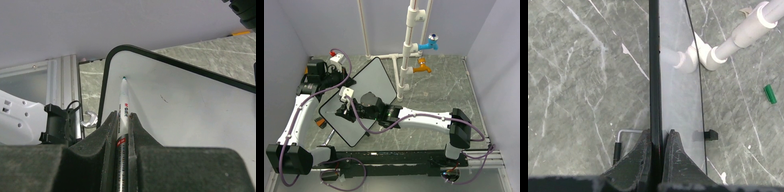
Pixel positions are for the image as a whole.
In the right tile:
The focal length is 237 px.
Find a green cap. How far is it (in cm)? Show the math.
Pixel: (769, 93)
Opposite edges: (766, 85), (773, 104)
Span in pixels = sqrt((773 - 766)^2 + (104 - 85)^2) = 20 px
Actual span ≈ 4.1 cm
Depth = focal length * actual span / span in pixels = 237 * 4.1 / 20 = 48.6 cm
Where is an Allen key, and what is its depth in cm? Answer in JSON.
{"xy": [619, 143], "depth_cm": 38.0}
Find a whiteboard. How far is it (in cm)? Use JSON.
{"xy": [655, 58], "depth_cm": 13.4}
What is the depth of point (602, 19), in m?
0.426
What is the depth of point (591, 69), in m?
0.400
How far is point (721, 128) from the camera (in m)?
0.450
